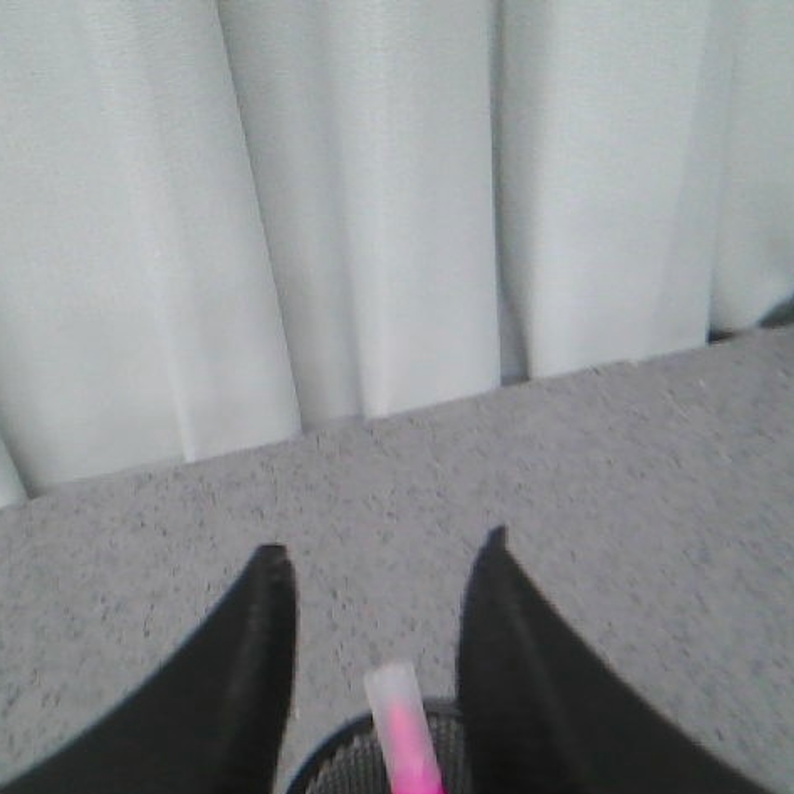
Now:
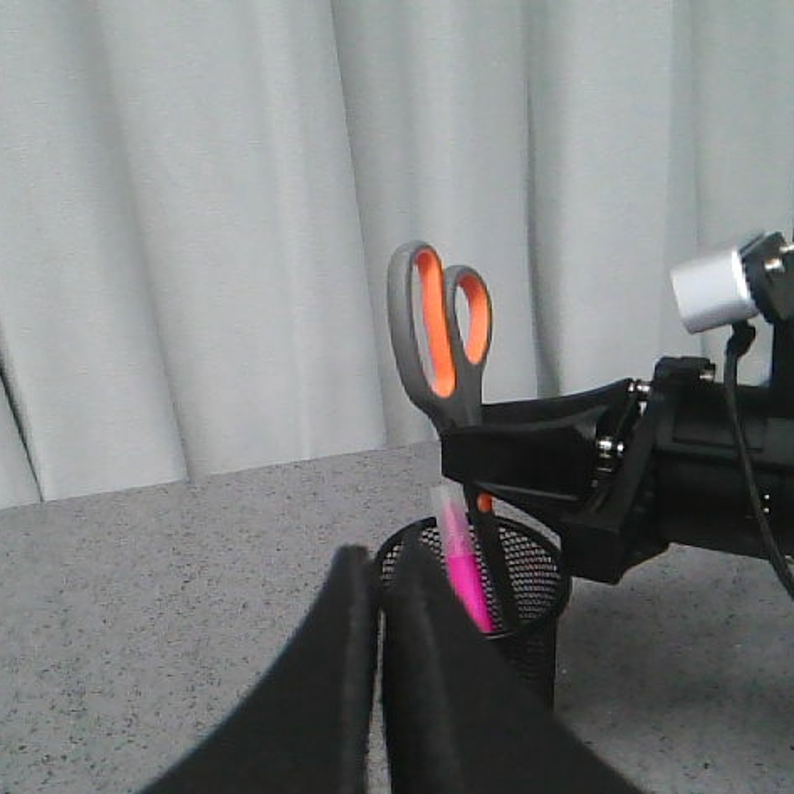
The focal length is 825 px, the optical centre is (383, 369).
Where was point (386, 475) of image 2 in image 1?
[301, 489]
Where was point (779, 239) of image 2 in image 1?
moved
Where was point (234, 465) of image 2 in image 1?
[90, 468]
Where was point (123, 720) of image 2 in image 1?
out of view
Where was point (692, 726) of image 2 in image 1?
out of view
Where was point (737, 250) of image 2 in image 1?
moved
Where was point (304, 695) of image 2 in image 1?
on the gripper
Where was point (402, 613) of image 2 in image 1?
on the gripper
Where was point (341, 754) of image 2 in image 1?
on the gripper
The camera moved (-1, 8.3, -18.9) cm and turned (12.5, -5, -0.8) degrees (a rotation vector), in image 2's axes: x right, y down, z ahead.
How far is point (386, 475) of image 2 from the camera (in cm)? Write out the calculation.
Match in image 1: (301, 489)
Lens distortion: small
Corrected for the turn = (301, 489) rotated by (-12.5, 5, 0.8) degrees = (368, 680)
Disparity in y = 680 − 475 = 205 px
Pixels from centre = 680 − 369 = 311 px
Depth = (focal length × move down − pixels from centre × move ahead) / disparity = (825 × 8.3 − 311 × (-18.9)) / 205 = (6847.5 − (-5877.9)) / 205 = 12725.4 / 205 = 62.1 cm
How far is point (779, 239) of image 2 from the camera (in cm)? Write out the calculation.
Match in image 1: it moved, so can't triangulate
Depth ≈ 26.7 cm
